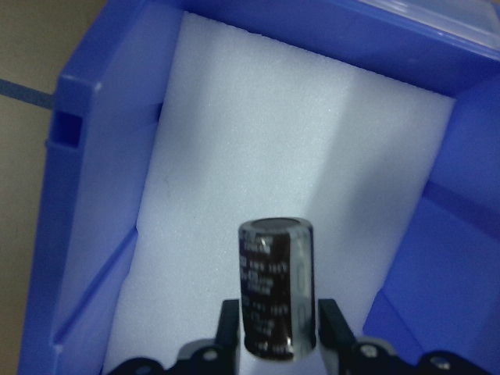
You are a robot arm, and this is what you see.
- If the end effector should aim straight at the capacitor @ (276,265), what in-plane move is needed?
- You'd go 0.2 cm to the left and 3.1 cm up.
